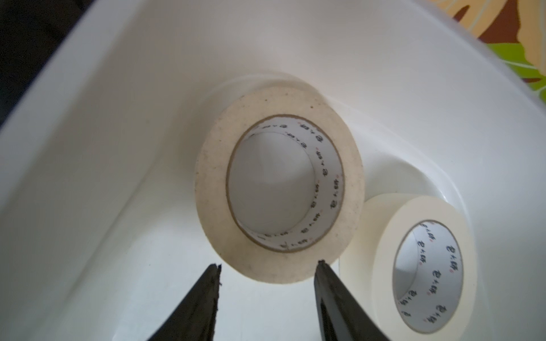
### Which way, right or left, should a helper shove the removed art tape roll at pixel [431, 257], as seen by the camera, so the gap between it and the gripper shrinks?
left

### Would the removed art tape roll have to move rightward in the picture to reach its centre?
no

